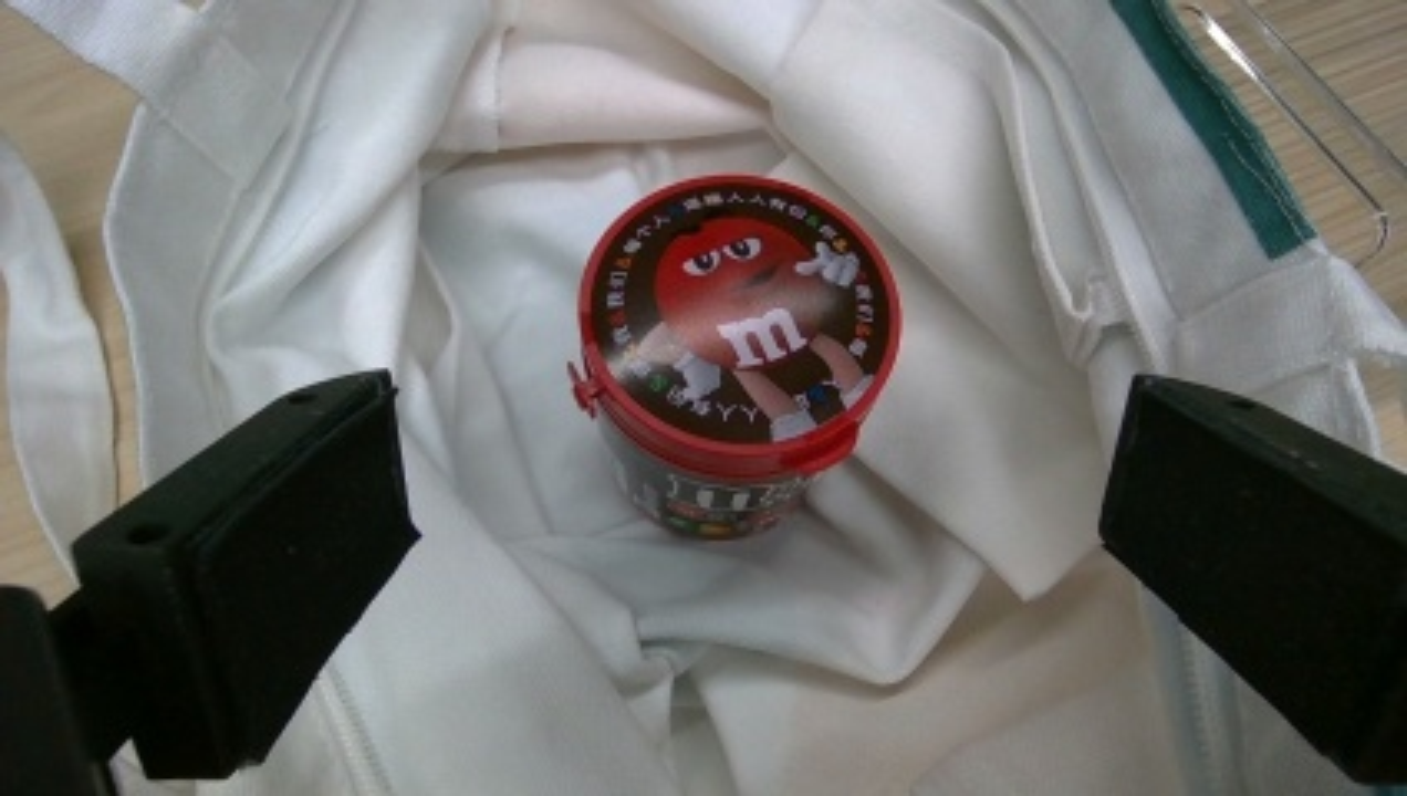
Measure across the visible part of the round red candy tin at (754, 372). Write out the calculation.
Real span ≈ 6.6 cm
Edge pixels: (610, 228), (840, 458)
Apparent span = √((840 − 610)² + (458 − 228)²) = 325 px
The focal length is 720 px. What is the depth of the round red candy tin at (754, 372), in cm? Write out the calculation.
Depth = focal length × real span ÷ apparent span = 720 × 6.6 ÷ 325 = 14.6 cm
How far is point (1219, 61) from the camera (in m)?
0.275
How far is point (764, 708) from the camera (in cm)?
17.0
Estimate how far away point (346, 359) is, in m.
0.182
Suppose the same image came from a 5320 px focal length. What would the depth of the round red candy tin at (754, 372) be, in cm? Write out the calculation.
Depth = focal length × real span ÷ apparent span = 5320 × 6.6 ÷ 325 = 108.0 cm
